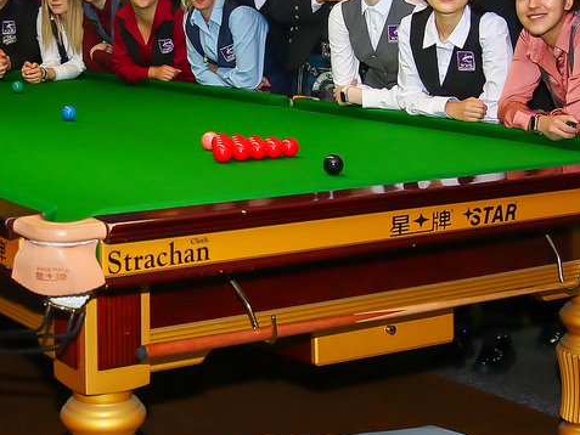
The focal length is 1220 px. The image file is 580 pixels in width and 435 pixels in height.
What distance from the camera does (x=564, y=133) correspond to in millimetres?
3365

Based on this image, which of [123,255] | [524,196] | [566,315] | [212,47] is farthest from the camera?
[212,47]

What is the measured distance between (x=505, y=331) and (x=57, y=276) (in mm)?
2349

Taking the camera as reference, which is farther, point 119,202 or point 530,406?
point 530,406

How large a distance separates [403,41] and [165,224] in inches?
77.8

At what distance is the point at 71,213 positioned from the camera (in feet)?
7.98

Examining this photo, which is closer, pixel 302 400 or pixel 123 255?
pixel 123 255

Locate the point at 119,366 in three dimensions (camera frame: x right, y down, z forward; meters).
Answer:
(-0.36, 0.31, 2.58)

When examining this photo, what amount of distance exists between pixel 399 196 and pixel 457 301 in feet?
1.50

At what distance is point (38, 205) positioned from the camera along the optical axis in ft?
8.10

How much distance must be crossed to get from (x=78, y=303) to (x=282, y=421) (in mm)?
1450

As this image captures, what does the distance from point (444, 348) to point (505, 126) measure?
1173 mm

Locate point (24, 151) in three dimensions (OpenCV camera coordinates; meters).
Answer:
(-0.73, -0.18, 3.35)

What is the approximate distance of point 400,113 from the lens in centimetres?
384

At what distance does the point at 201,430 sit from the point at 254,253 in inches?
51.3

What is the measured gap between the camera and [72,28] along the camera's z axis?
5623mm

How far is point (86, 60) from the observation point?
5616 millimetres

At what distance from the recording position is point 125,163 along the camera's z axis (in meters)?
3.13

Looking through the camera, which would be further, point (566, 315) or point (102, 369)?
point (566, 315)

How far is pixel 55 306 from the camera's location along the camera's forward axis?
2464 millimetres

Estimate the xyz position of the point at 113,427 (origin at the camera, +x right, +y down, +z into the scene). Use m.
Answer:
(-0.37, 0.44, 2.61)

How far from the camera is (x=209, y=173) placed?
2.96m

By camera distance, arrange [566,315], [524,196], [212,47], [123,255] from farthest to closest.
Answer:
1. [212,47]
2. [566,315]
3. [524,196]
4. [123,255]
